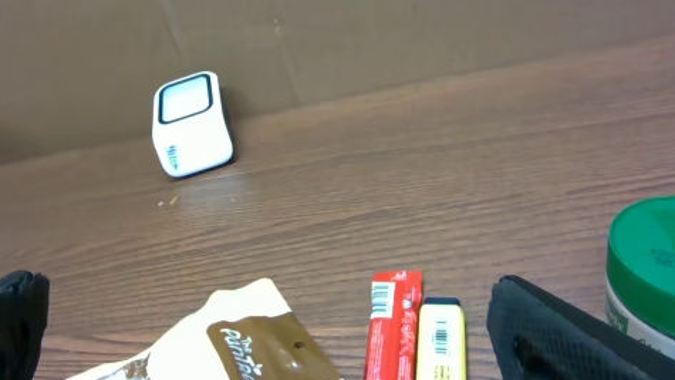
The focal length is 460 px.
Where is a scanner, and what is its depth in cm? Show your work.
Location: (192, 125)
Edge pixels: (152, 134), (225, 116)
Apparent size = √((225 − 152)² + (134 − 116)²) = 75 px
Physical size ≈ 9.0 cm
Distance from the camera = focal length × physical size / apparent size = 460 × 9.0 / 75 = 55.2 cm
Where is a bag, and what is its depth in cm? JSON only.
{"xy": [232, 343], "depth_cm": 28.6}
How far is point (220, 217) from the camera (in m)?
0.463
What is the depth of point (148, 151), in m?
0.676
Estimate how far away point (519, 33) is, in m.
0.537
